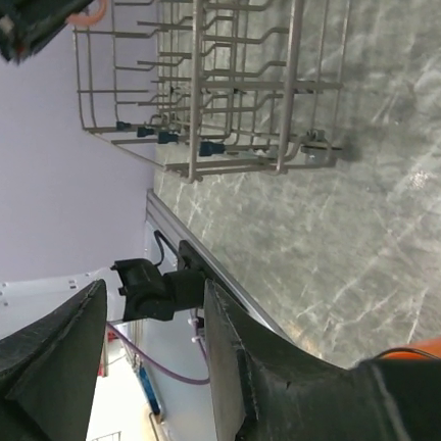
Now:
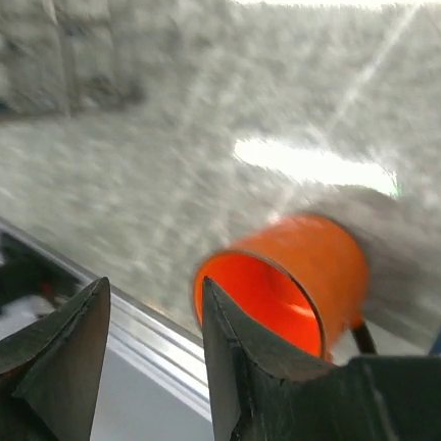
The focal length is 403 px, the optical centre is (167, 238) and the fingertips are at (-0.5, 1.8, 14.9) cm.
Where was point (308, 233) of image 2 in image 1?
out of view
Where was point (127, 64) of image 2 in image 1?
[346, 119]
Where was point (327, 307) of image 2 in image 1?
out of view
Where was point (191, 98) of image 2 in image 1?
[412, 168]
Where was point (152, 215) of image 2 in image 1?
[335, 271]
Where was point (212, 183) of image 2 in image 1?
[415, 259]
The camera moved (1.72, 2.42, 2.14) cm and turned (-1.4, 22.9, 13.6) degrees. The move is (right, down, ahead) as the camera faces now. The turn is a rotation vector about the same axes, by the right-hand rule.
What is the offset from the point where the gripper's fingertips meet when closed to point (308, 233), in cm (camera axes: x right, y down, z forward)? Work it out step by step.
In image 1: out of view, so can't triangulate
Depth by eye: about 24.7 cm
Right of the camera = (x - centre x) * depth / focal length = (308 - 167) * 24.7 / 403 = 8.6 cm
Down from the camera = (y - centre y) * depth / focal length = (233 - 238) * 24.7 / 403 = -0.3 cm
From the fingertips = (right, down, depth) - fingertips = (8.6, -0.3, 24.7) - (-0.5, 1.8, 14.9) = (9.1, -2.1, 9.8) cm
Is that point where the fingertips would close? no
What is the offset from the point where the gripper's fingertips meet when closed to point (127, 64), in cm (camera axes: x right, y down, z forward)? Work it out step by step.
In image 1: (346, 119)
Lens distortion: small
Corrected for the turn = (346, 119) rotated by (1.4, -22.9, -13.6) degrees = (145, 100)
Parallax in y = 100 - 64 = 36 px
Pixels from centre = 100 - 238 = -138 px
Depth = (focal length * move down - pixels from centre * move ahead) / parallax = (403 * 2.42 - (-138) * 2.14) / 36 = (975.26 - (-295.32)) / 36 = 1270.58 / 36 = 35.3 cm
Right of the camera: about -3.6 cm
Down from the camera: about -15.4 cm
From the fingertips = (right, down, depth) - fingertips = (-3.6, -15.4, 35.3) - (-0.5, 1.8, 14.9) = (-3.1, -17.2, 20.4) cm
Is that point where the fingertips would close? no
